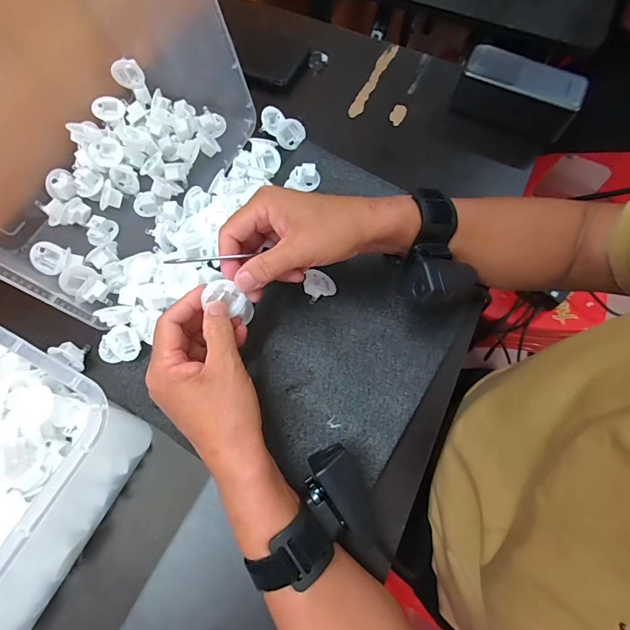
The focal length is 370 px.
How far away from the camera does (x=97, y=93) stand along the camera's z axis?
0.412 meters

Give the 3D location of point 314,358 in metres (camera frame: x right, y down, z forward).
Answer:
(-0.001, 0.041, 0.342)

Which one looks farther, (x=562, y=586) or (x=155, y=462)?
(x=155, y=462)

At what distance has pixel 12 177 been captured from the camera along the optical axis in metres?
0.365

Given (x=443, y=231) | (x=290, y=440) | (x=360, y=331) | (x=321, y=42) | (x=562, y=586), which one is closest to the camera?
(x=562, y=586)

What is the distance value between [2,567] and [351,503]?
0.661ft

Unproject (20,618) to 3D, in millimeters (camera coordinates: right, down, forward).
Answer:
(-209, 216, 261)

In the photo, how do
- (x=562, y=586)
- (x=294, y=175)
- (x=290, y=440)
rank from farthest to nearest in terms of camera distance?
(x=294, y=175) → (x=290, y=440) → (x=562, y=586)

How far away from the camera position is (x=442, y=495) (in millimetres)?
380

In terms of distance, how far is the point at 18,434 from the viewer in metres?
0.294

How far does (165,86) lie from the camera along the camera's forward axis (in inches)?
17.17

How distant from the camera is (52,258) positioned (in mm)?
372

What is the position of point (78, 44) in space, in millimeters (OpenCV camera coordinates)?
(-248, -284, 385)

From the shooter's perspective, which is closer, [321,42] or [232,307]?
[232,307]

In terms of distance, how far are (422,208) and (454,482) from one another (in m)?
0.272

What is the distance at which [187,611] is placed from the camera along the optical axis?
29.0 cm

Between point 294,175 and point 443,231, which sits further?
point 294,175

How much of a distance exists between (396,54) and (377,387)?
43.6 cm

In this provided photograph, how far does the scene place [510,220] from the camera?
31.5cm

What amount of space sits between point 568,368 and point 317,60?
46.7cm

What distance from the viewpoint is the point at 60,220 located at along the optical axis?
0.385 metres

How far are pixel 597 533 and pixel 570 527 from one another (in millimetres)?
18

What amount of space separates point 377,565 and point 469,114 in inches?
19.35
